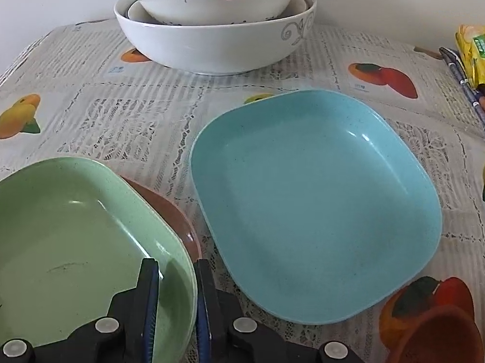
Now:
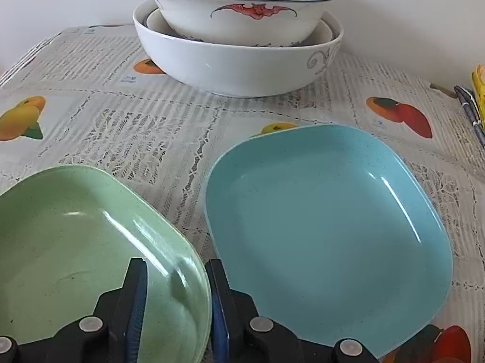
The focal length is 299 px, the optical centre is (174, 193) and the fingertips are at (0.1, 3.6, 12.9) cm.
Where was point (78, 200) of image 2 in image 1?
[73, 189]
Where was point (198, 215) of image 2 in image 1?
[188, 185]
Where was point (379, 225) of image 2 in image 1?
[366, 184]
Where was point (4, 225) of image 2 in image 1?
[3, 209]
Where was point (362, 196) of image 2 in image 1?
[347, 157]
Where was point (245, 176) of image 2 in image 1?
[230, 145]
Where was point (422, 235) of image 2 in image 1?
[410, 190]
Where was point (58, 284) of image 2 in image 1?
[55, 270]
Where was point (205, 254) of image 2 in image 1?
[197, 221]
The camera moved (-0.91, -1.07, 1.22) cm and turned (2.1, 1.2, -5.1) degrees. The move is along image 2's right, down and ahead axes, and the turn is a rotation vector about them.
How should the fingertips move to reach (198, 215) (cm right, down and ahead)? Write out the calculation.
Same point in image 1: (188, 185)
Lens distortion: small
Corrected for the turn = (188, 185) rotated by (-2.1, -1.2, 5.1) degrees = (182, 197)
Shift in y = 197 - 215 = -18 px
Pixels from centre = 197 - 193 = 4 px
Depth = (focal length × move down - pixels from centre × move ahead) / shift = (299 × (-1.07) - 4 × 1.22) / (-18) = (-319.93 - 4.88) / (-18) = -324.81 / (-18) = 18.0 cm
Right of the camera = (x - centre x) × depth / focal length = (198 - 174) × 18.0 / 299 = 1.4 cm
Down from the camera = (y - centre y) × depth / focal length = (215 - 193) × 18.0 / 299 = 1.3 cm
Offset = (right, down, depth) - fingertips = (1.4, 1.3, 18.0) - (0.1, 3.6, 12.9) = (1.3, -2.3, 5.1) cm
If I closed now, would that point be between the fingertips? no
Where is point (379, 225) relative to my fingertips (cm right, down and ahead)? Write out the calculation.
Same point in image 1: (366, 184)
Lens distortion: too large to triangulate
Estimated depth ≈ 15.7 cm
Right of the camera ≈ 13.1 cm
Down from the camera ≈ 2.0 cm
Offset = (right, down, depth) - fingertips = (13.1, 2.0, 15.7) - (0.1, 3.6, 12.9) = (13.0, -1.6, 2.8) cm
If I closed now, would that point be between the fingertips? no
